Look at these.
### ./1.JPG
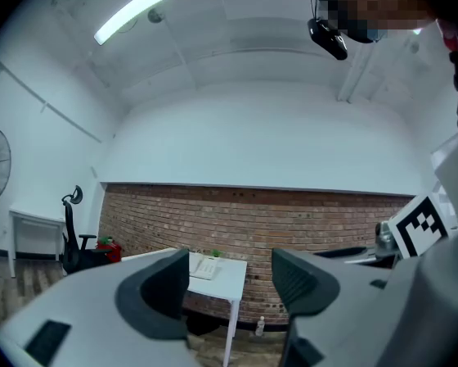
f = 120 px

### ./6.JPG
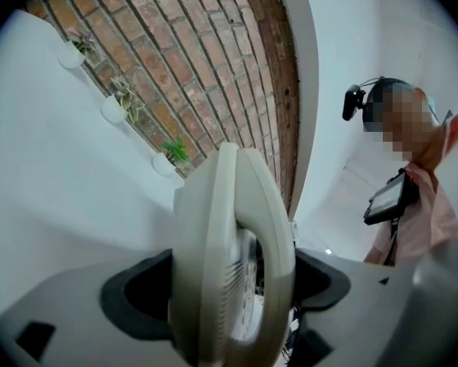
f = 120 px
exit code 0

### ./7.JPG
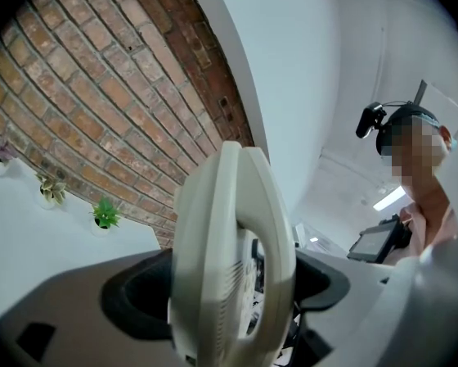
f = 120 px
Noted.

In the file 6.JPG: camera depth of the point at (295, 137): 714 mm
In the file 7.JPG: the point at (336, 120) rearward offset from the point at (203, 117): 932 mm
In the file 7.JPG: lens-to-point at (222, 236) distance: 61 mm
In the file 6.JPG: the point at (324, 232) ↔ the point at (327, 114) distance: 3385 mm
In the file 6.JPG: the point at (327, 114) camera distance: 496 mm
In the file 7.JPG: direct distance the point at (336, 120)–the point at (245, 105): 1869 mm
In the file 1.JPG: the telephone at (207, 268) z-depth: 643 mm
